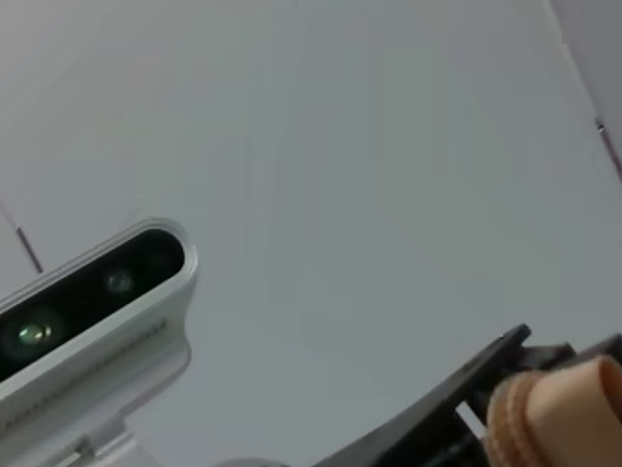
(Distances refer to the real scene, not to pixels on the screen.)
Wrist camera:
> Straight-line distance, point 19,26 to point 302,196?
Approximately 22.0 cm
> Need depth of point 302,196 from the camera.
Approximately 78.4 cm
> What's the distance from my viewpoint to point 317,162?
Approximately 78.5 cm
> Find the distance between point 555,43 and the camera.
Approximately 81.6 cm
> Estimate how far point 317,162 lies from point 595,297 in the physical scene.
Approximately 23.8 cm
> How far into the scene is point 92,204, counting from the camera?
Approximately 75.4 cm
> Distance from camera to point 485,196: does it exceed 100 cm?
No
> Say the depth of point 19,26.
Approximately 74.0 cm
